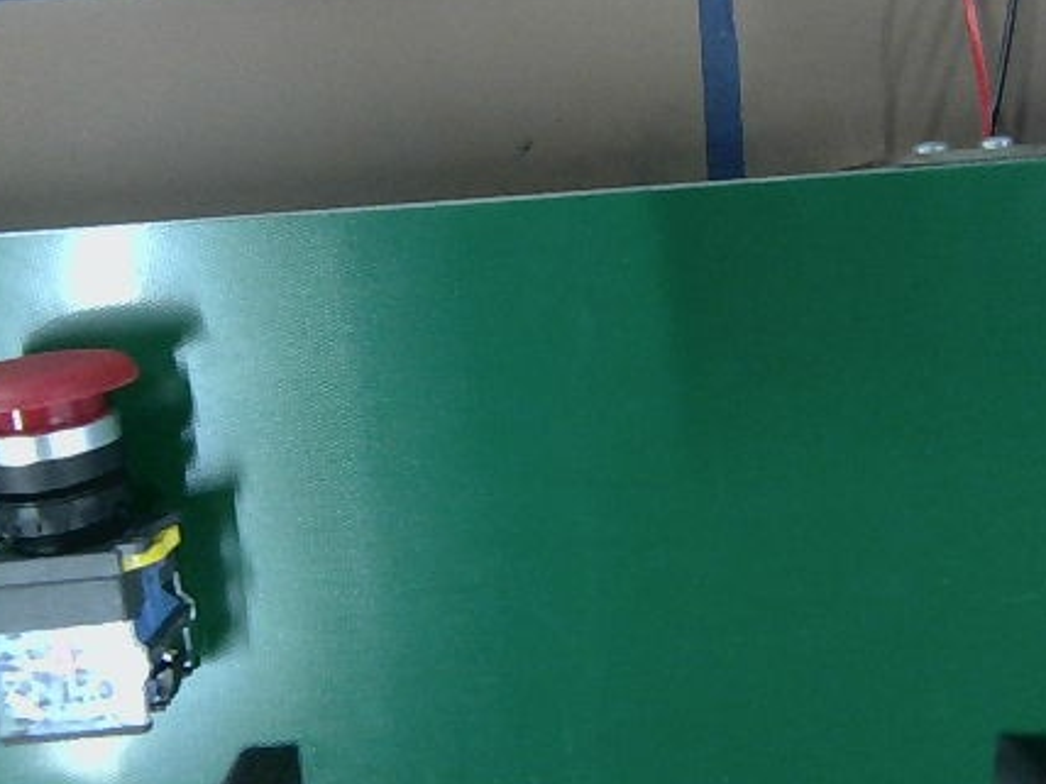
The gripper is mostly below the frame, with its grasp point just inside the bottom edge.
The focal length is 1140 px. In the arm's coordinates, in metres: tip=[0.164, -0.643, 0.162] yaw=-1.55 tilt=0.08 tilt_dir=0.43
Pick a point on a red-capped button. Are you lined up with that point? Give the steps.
Red-capped button: at (45, 392)
Going straight down, the gripper lands at: (626, 597)
Error right in the picture ≈ -0.121 m
Error up in the picture ≈ 0.051 m
Picture right, in the arm's axes = (cos(yaw), sin(yaw)) = (cos(-1.55), sin(-1.55)) = (0.021, -1.000)
Picture up, in the arm's axes = (-sin(yaw), cos(yaw)) = (1.000, 0.021)
Move = error right · picture right + error up · picture up = -0.121 · (0.021, -1.000) + 0.051 · (1.000, 0.021) = (0.048, 0.122) m
New position = tip + move = (0.164, -0.643) + (0.048, 0.122) = (0.212, -0.521) m
Length of the move = √(0.048² + 0.122²) = 0.131 m
Lined up (within 0.02 m)? 0.131 ≥ 0.02, so no
